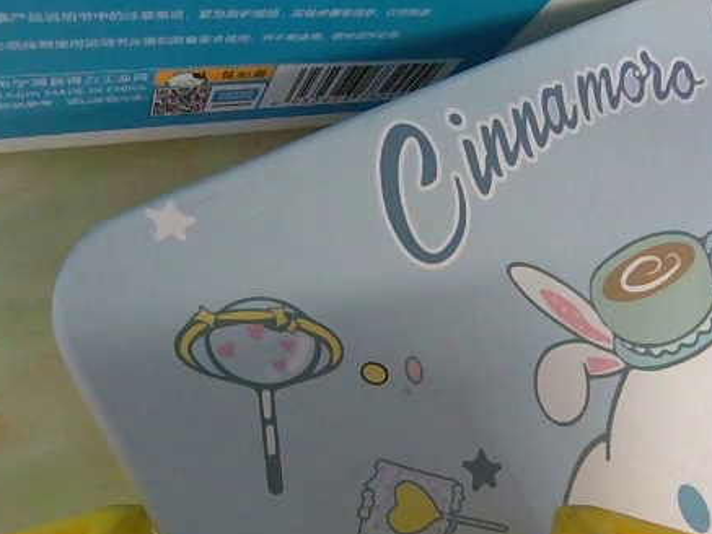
How far away from the viewer does the spot at pixel column 413, row 201 sit? Answer: Approximately 0.107 meters
How far does the spot at pixel column 4, row 176 sit from the spot at pixel column 650, row 334? Answer: Approximately 0.147 meters
Pick the nearer of the spot at pixel column 404, row 267 and the spot at pixel column 690, row 254. Answer: The spot at pixel column 404, row 267
Work out how far the spot at pixel column 404, row 267 is from the spot at pixel column 294, row 424. Answer: Approximately 0.030 meters
